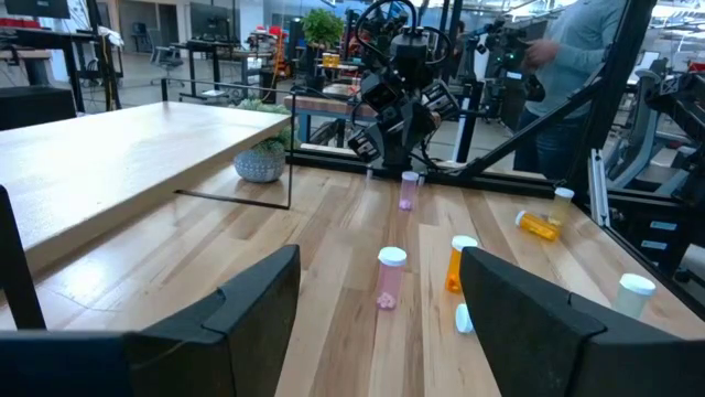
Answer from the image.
Relative to my fingertips, how far to the side is the pink bottle @ column 392, row 255? Use a full sentence. -> Measured sideways from the fingers, the position of the pink bottle @ column 392, row 255 is 2.6 centimetres right.
Given the gripper's current pointing direction, how far ahead of the fingertips is the pink bottle @ column 392, row 255? Use a full sentence. -> The along-axis distance from the fingertips to the pink bottle @ column 392, row 255 works out to 21.3 centimetres.
